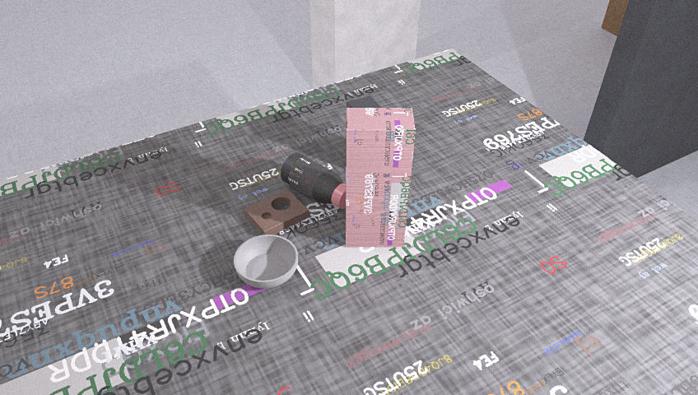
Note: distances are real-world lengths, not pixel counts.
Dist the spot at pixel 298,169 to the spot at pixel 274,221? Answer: approximately 79 mm
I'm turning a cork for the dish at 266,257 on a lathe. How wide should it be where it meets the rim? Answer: approximately 69 mm
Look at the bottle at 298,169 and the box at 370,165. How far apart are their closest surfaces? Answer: approximately 15 mm
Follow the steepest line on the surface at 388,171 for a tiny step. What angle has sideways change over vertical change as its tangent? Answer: approximately 0 degrees
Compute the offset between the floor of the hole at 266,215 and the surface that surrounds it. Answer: approximately 5 mm
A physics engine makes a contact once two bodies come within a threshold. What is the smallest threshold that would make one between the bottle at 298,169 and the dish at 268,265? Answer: approximately 83 mm
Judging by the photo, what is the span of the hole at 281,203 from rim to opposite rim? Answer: approximately 25 mm
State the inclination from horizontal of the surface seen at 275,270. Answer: approximately 0 degrees
